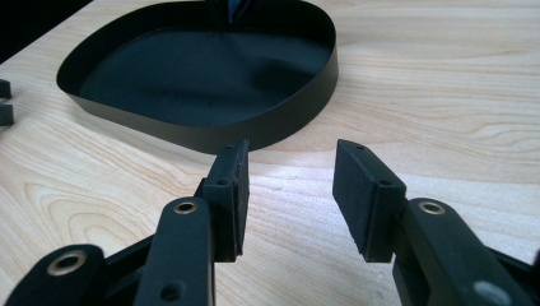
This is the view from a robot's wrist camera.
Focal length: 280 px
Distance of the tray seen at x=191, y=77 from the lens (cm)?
26.2 cm.
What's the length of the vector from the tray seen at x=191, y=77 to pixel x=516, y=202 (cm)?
25.0 cm.
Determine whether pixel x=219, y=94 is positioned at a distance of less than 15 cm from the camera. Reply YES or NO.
NO.
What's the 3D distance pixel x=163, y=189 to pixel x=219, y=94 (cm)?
9.1 cm.
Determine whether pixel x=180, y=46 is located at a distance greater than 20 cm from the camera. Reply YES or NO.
YES.
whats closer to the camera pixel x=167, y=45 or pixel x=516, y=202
Pixel x=516, y=202.
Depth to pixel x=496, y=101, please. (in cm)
16.4 cm.
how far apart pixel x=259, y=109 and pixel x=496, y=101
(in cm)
15.0 cm.
